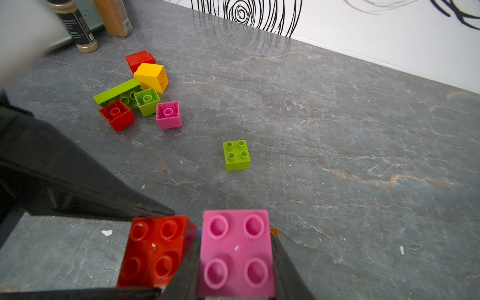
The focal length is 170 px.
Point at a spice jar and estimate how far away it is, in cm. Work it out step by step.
Location: (81, 28)
Edge pixels: (65, 28), (83, 17)
Apparent span = √((83 − 65)² + (28 − 17)²) = 21 px
Physical span ≈ 3.8 cm
Depth = focal length × physical span ÷ apparent span = 170 × 3.8 ÷ 21 = 30.8 cm
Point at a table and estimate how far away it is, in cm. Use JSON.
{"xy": [363, 129], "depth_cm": 27.7}
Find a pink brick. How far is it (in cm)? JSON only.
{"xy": [236, 256], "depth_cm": 7.3}
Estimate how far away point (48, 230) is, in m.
0.178
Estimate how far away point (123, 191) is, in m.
0.087
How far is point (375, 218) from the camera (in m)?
0.202
